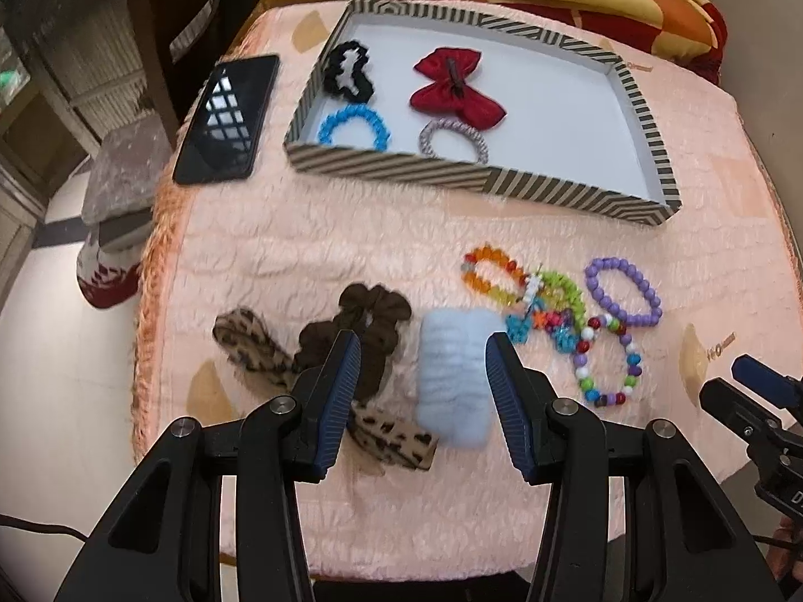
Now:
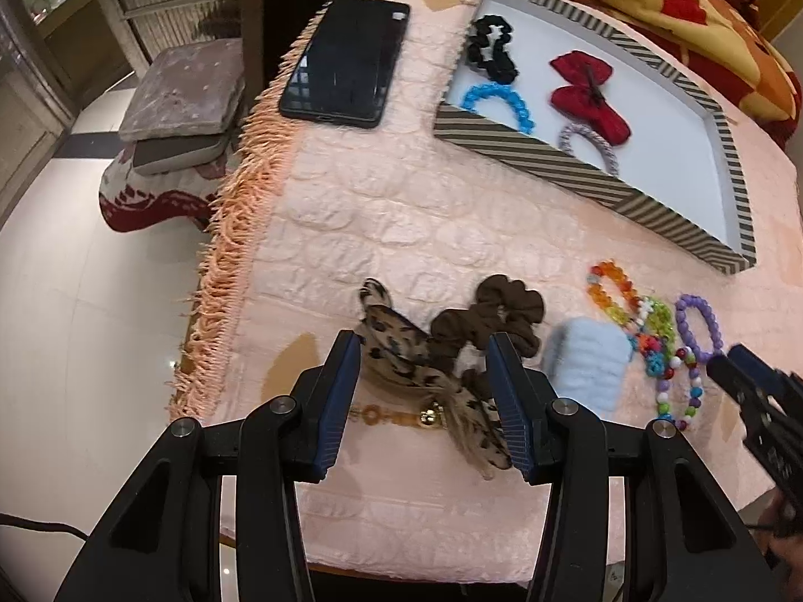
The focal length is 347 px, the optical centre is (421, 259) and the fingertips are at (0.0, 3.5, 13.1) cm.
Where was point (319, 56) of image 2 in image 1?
[203, 125]
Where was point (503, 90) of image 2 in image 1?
[359, 110]
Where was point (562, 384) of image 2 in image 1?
[425, 376]
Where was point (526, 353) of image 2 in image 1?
[381, 351]
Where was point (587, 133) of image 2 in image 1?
[450, 125]
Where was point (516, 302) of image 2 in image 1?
[376, 305]
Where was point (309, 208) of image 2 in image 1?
[201, 258]
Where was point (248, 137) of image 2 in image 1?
[157, 209]
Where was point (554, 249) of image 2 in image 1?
[420, 246]
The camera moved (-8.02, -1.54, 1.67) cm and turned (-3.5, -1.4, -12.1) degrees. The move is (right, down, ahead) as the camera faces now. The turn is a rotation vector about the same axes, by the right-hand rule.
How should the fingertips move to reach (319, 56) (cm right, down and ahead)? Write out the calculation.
Match in image 1: (203, 125)
Lens distortion: too large to triangulate
Estimated depth ~ 22.7 cm
Right of the camera ~ -7.8 cm
Down from the camera ~ -15.8 cm
Offset = (right, down, depth) - fingertips = (-7.8, -15.8, 22.7) - (0.0, 3.5, 13.1) = (-7.8, -19.3, 9.6) cm
If I closed now, would that point be between the fingertips? no
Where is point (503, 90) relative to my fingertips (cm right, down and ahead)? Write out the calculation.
Match in image 1: (359, 110)
Lens distortion: too large to triangulate
Estimated depth ~ 24.1 cm
Right of the camera ~ 6.4 cm
Down from the camera ~ -13.1 cm
Offset = (right, down, depth) - fingertips = (6.4, -13.1, 24.1) - (0.0, 3.5, 13.1) = (6.4, -16.6, 11.0) cm
If I closed now, would that point be between the fingertips? no
